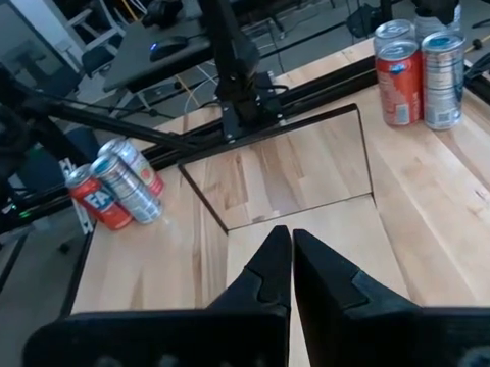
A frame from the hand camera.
Question: If you pull the canned beverage located at (89,193) toward the centre of the photo, on which side of it are you, left or right?
Answer: right

Question: If the photo were flipped vertically, which side would the silver can located at (118,146) be on, right or left?
Answer: left

Question: Ignoring the half of the frame that the silver can located at (118,146) is in, which half remains to look at, left or right?
Answer: right

